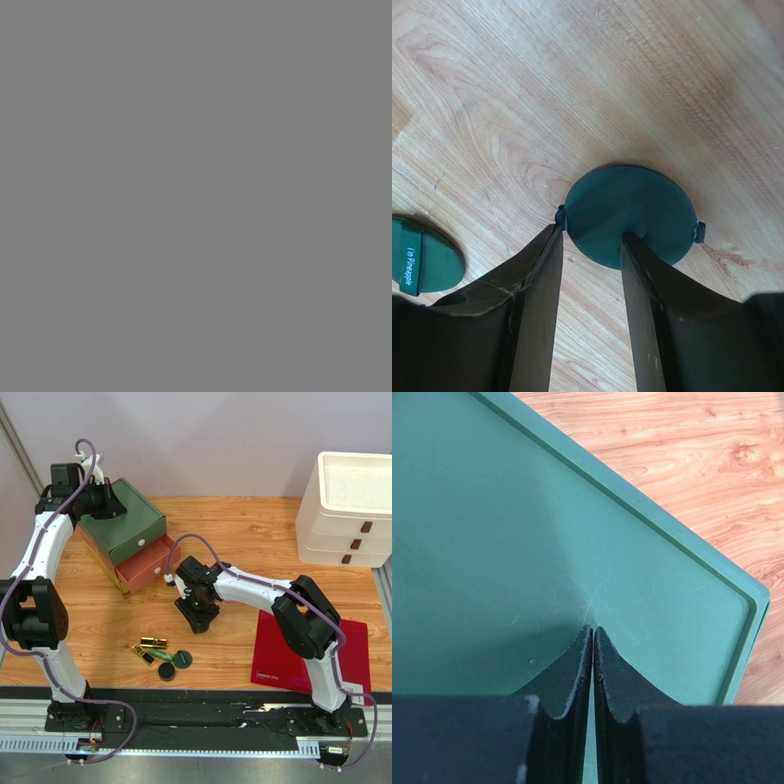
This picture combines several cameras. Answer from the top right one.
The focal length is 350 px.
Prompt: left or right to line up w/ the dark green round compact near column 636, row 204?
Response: right

